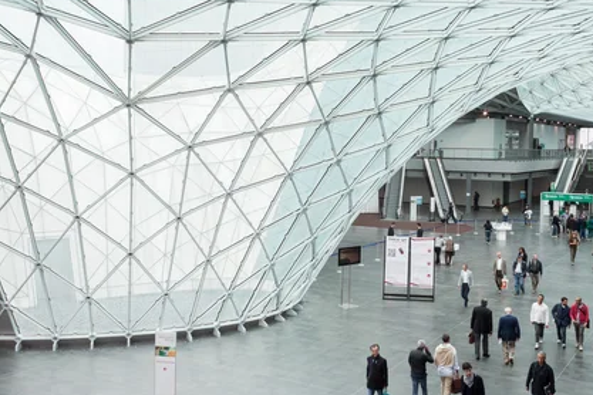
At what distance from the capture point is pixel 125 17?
2121 centimetres

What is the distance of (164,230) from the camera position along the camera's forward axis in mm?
26569

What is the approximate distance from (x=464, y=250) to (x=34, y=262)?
3383cm

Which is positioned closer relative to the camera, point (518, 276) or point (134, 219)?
point (134, 219)

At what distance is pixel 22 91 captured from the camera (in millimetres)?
23290

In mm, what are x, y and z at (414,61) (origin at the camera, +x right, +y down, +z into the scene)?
(5141, -5915, 28872)

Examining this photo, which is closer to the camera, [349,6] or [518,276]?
[349,6]

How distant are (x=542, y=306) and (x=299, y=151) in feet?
36.8

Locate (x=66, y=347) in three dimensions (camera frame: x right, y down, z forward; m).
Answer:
(-8.65, 5.64, 26.16)

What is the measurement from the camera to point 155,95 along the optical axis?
23.6 meters

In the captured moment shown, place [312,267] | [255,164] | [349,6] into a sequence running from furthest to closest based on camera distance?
[312,267], [255,164], [349,6]

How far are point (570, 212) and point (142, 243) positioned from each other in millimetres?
51136

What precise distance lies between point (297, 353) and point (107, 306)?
7.79 m

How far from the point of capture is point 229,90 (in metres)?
24.2

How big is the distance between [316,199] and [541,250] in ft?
88.6

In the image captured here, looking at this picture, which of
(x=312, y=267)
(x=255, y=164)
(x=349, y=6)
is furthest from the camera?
(x=312, y=267)

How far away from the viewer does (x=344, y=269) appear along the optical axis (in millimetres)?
43224

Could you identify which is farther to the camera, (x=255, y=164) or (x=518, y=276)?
(x=518, y=276)

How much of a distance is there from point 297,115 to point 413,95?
7135 millimetres

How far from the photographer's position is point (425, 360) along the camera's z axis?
727 inches

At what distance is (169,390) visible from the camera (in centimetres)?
1861

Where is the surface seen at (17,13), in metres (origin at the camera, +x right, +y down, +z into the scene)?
(-8.32, -5.52, 20.45)

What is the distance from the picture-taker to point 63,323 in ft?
86.8
